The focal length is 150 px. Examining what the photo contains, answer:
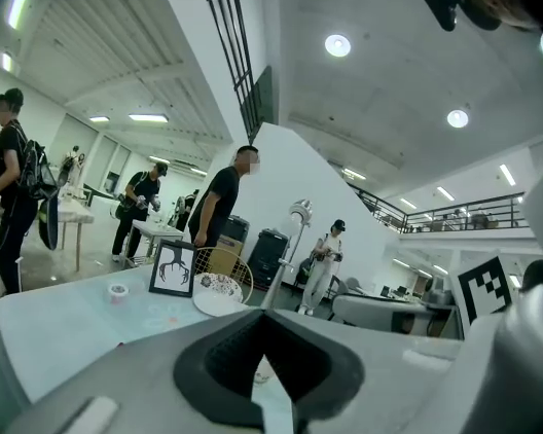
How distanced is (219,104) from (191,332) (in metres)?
2.455

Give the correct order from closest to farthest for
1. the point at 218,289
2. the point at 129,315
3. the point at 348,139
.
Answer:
the point at 129,315 < the point at 218,289 < the point at 348,139

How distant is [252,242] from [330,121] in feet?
15.093

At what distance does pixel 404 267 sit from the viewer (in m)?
3.896

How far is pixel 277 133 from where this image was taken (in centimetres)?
348.0

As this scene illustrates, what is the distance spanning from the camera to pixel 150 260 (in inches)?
65.50

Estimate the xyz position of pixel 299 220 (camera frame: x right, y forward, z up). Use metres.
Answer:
(0.066, 0.360, -0.008)

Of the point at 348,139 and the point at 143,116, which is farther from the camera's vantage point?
the point at 348,139

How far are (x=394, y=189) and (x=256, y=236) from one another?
5.347 m

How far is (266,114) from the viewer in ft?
14.765

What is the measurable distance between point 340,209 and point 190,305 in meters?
3.527

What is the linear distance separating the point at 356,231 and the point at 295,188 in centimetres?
171.5

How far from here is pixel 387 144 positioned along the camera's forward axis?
4359 mm

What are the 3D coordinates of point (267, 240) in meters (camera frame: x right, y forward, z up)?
(-0.060, 2.623, -0.395)

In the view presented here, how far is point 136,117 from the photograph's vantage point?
219.3cm

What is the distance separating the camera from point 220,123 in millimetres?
2210

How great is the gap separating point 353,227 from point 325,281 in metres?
1.703

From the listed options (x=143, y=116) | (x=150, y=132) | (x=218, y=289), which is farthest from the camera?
(x=150, y=132)

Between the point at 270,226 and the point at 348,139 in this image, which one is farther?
the point at 348,139

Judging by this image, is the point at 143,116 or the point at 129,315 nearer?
the point at 129,315

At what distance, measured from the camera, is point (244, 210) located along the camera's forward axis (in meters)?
3.205

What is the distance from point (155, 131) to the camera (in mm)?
3070

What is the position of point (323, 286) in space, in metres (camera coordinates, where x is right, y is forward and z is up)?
(0.829, 2.244, -1.076)
